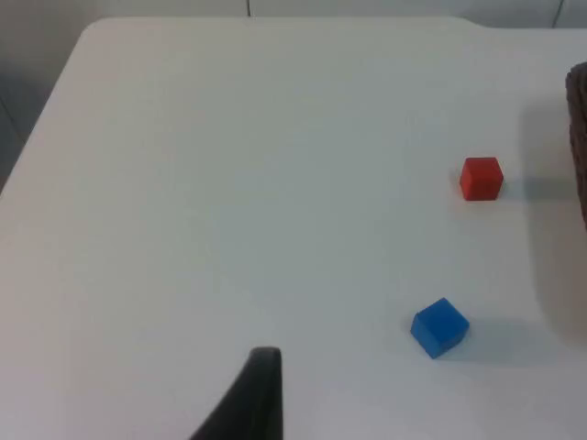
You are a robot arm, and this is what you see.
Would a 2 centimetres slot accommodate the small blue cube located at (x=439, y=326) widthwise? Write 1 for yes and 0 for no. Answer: 0
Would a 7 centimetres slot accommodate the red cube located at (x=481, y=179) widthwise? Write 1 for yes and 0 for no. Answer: 1
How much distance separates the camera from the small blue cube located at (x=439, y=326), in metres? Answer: 0.418 metres.
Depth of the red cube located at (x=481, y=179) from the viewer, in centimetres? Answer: 51.3 centimetres.
